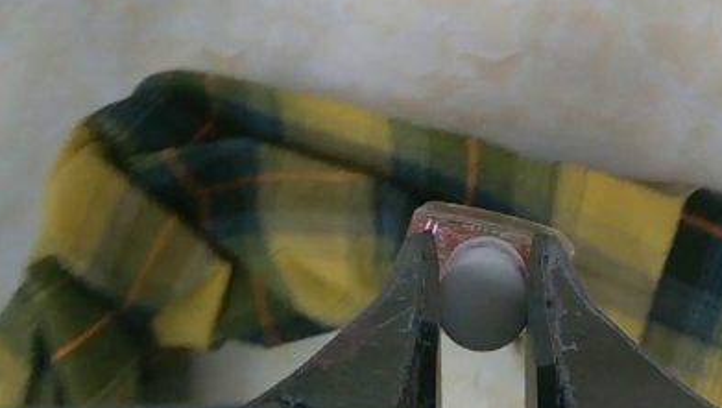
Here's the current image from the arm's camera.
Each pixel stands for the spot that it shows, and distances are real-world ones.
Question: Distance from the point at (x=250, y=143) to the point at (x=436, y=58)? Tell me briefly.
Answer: The distance is about 9.3 cm.

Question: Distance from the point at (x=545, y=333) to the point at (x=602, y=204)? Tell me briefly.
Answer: The distance is about 19.2 cm.

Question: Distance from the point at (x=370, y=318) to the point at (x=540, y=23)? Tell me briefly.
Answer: The distance is about 27.7 cm.

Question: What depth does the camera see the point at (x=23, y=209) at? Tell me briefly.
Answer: Approximately 49.1 cm.

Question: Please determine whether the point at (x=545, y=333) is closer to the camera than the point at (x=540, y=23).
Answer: Yes.

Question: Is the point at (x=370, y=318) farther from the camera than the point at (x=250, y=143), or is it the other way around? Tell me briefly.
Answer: The farther one is the point at (x=250, y=143).

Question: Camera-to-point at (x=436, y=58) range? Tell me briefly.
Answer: I'd estimate 37.4 cm.

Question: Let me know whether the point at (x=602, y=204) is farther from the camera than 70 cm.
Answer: No.

